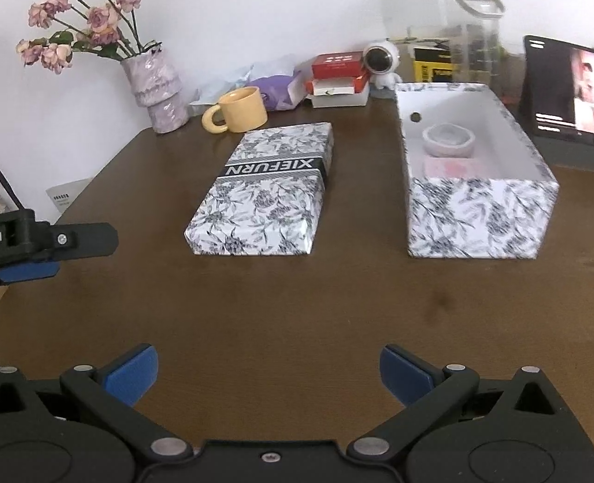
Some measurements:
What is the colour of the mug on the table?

The mug is yellow.

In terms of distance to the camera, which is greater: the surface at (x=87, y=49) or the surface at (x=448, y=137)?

surface at (x=87, y=49)

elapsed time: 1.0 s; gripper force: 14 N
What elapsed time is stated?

The stated elapsed time is 1.0 s.

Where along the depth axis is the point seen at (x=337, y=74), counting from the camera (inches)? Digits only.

25.9

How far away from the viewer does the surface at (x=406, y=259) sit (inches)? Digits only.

14.2

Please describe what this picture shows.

The picture shows a dark brown tabletop holding several household items, including boxes, a mug and a vase of flowers, with a black gripper in the foreground.

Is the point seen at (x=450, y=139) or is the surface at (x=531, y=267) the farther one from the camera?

point seen at (x=450, y=139)

